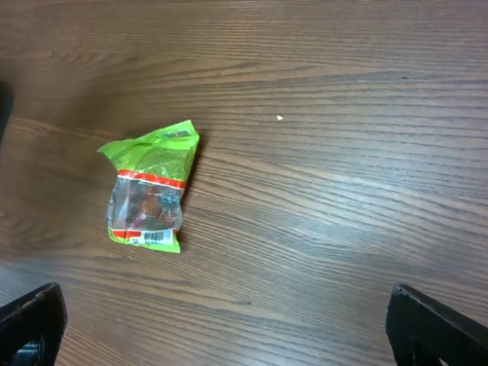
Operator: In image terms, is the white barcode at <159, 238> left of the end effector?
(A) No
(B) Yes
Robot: (B) Yes
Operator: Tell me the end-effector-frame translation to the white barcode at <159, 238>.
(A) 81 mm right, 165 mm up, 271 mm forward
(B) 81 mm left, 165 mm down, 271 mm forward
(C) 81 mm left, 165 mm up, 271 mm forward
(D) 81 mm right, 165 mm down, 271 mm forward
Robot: (B) 81 mm left, 165 mm down, 271 mm forward
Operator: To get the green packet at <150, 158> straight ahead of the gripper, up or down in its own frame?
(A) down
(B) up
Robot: (A) down
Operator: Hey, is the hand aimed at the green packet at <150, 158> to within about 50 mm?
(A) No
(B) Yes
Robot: (A) No
